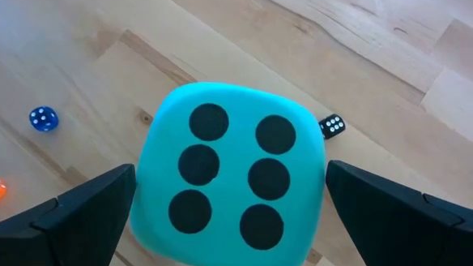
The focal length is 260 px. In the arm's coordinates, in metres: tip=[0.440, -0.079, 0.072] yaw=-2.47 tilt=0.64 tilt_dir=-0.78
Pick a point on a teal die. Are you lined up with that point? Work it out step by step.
Teal die: pixel (230, 178)
Going straight down, the gripper lands at: (238, 177)
Offset right in the picture ≈ -0.003 m
Offset up in the picture ≈ 0.000 m
Picture right, in the arm's axes = (cos(yaw), sin(yaw)) = (cos(-2.47), sin(-2.47)) = (-0.783, -0.622)
Picture up, in the arm's axes = (-sin(yaw), cos(yaw)) = (0.622, -0.783)
Move = offset right · picture right + offset up · picture up = -0.003 · (-0.783, -0.622) + 0.000 · (0.622, -0.783) = (0.002, 0.002) m
Goal = tip + move = (0.440, -0.079) + (0.002, 0.002) = (0.442, -0.077) m
Distance to move = √(0.002² + 0.002²) = 0.003 m
Lined up (within 0.02 m)? 0.003 < 0.02, so yes
